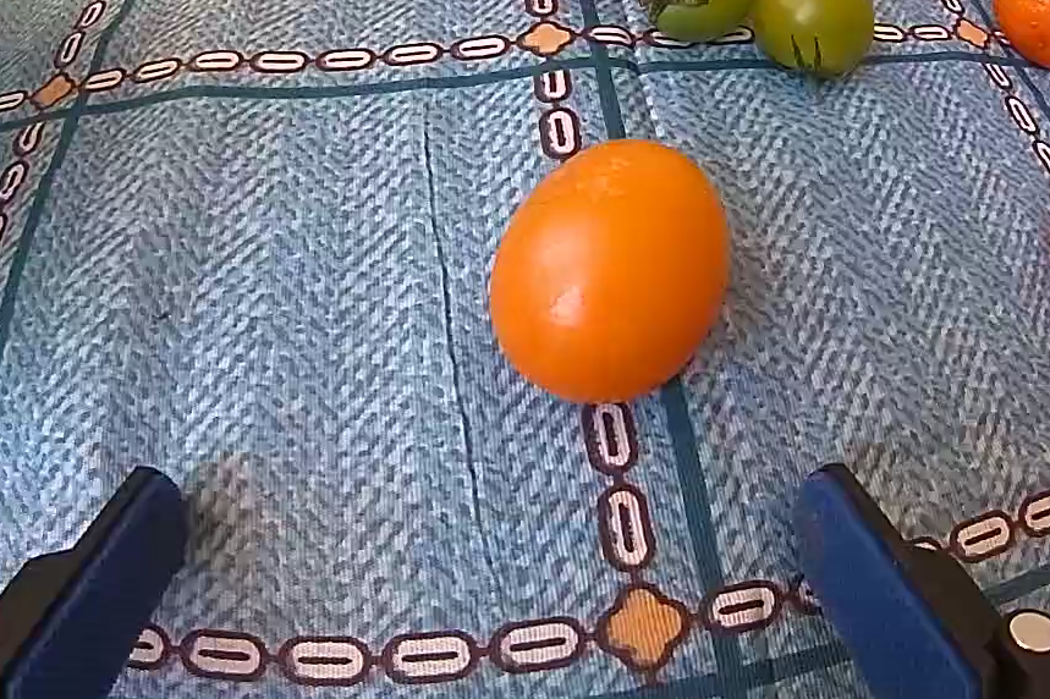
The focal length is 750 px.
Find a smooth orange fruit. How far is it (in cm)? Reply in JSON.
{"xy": [610, 273], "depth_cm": 10.2}
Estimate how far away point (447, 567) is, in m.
0.107
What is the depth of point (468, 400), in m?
0.123
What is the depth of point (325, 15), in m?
0.182
